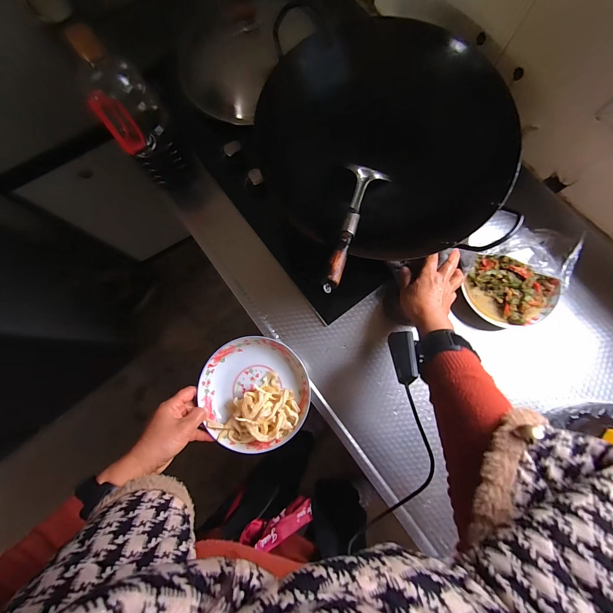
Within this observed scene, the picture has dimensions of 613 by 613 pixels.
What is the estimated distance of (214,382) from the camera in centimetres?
45.7

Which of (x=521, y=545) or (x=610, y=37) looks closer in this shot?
(x=521, y=545)

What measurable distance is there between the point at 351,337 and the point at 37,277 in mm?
1181

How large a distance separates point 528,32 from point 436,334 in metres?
0.476

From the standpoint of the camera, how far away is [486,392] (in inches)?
11.91

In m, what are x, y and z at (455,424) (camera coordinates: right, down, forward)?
(0.160, 0.127, 0.305)

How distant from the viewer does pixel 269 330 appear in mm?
532

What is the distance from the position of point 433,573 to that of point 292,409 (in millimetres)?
319

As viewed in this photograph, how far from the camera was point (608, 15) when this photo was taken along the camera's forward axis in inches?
14.45

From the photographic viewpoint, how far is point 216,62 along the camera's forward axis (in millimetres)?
586

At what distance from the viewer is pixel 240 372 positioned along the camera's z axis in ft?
1.524

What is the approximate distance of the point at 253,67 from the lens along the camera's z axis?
1.921 feet

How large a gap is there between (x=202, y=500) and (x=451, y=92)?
146.8cm

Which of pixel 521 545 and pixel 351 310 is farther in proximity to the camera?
pixel 351 310

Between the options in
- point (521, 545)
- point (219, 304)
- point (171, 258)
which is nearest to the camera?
point (521, 545)

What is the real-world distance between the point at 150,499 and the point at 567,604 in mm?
256

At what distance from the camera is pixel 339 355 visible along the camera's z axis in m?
0.527

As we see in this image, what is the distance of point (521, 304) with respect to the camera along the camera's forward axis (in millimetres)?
503

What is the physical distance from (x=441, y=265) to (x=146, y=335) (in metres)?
1.230

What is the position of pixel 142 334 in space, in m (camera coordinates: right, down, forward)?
(-0.718, 0.124, 1.248)

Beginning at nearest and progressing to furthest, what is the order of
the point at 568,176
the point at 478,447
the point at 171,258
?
1. the point at 478,447
2. the point at 568,176
3. the point at 171,258

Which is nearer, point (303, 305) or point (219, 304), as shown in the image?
point (303, 305)

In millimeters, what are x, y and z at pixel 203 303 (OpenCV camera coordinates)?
(-486, -15, 1344)
